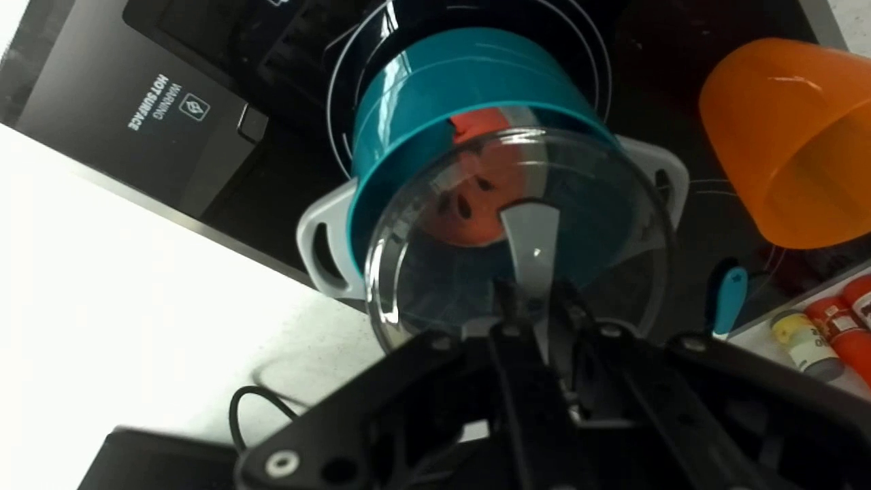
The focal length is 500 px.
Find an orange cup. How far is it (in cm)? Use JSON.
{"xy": [768, 122], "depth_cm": 20.4}
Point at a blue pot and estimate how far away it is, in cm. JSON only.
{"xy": [470, 75], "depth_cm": 17.4}
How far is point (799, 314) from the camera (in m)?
0.411
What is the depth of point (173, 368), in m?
0.383
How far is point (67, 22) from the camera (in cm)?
20.4
